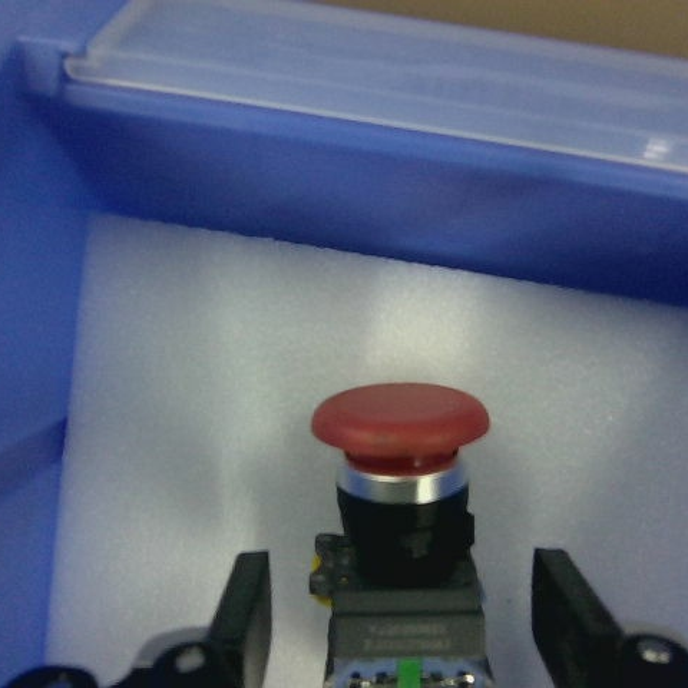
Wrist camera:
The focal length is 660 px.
How far does the camera sit from the red button? [m] No need to be exact. Leave out the unit.
0.14

Measure the red button for me, longest side. [m] No need to be exact. Leave out the unit.
0.04

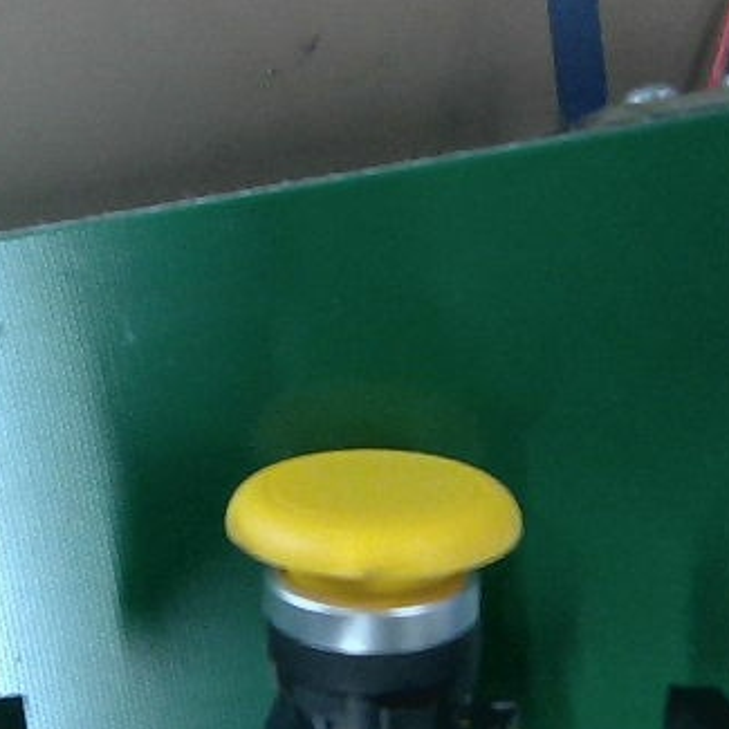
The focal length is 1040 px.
How far does the camera sit from the yellow-capped button? [m] No need to be exact. Leave out the unit.
0.14

Measure the yellow-capped button for me, longest side. [m] No need to be exact. Leave out the unit.
0.04

